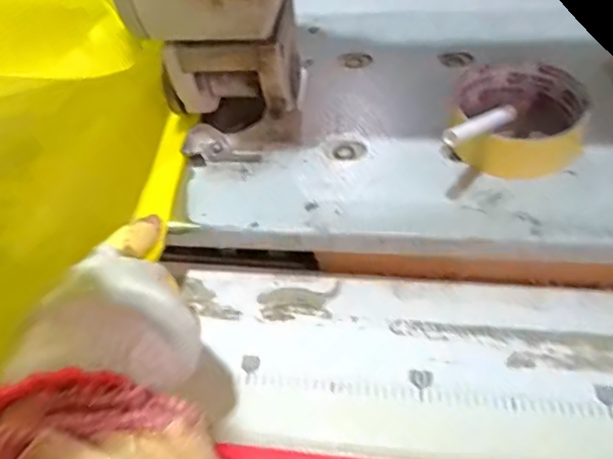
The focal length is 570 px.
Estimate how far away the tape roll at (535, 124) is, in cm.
35.6
